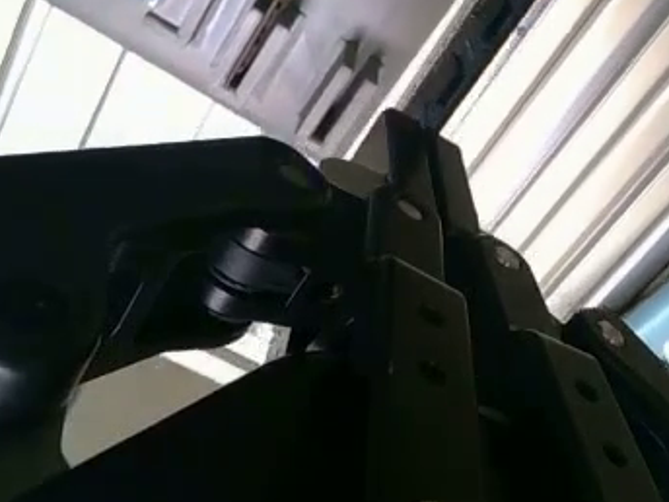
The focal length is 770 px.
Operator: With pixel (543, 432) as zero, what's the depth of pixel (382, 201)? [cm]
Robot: 2.8 cm
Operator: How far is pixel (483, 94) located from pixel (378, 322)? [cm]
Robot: 22.1 cm
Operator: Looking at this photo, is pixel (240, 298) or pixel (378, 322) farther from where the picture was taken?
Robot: pixel (240, 298)
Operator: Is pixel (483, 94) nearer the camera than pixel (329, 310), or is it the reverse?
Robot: pixel (329, 310)
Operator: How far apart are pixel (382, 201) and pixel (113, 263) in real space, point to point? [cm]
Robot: 4.2 cm
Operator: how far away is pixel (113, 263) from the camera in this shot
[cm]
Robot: 8.7 cm
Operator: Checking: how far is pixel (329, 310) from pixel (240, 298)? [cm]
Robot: 1.3 cm
